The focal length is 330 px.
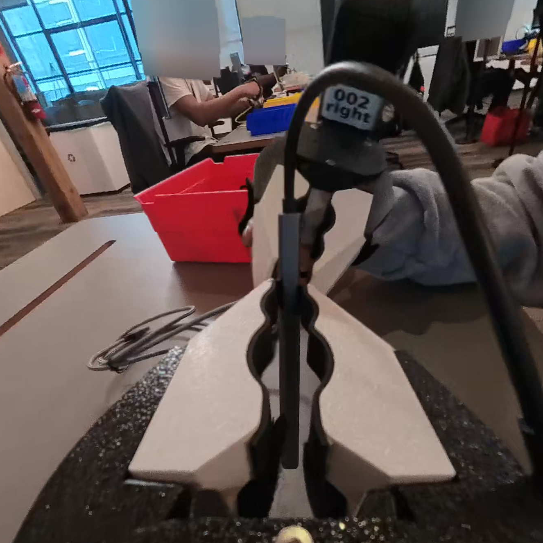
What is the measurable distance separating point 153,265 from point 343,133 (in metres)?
0.37

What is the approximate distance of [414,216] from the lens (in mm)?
297

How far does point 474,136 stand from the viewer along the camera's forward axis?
13.426 ft

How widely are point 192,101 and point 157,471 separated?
215.1 cm

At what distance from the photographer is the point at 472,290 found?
329 millimetres

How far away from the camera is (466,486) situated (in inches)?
2.14

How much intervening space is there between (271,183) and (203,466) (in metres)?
0.18

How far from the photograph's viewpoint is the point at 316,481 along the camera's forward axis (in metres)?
0.19

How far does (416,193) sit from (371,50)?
0.13m

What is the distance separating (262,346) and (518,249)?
12.73 inches

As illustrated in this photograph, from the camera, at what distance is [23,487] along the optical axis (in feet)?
0.73

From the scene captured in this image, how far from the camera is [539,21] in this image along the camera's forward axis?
204.8 cm

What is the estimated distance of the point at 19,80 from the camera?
3.05 m

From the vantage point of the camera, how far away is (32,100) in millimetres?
3130

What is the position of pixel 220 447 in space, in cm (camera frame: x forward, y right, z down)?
(6.4, -1.0, 3.7)

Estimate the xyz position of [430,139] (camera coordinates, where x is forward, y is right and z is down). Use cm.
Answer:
(7.2, 3.4, -2.7)

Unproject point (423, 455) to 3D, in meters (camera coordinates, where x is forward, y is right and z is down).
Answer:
(0.061, 0.031, 0.037)
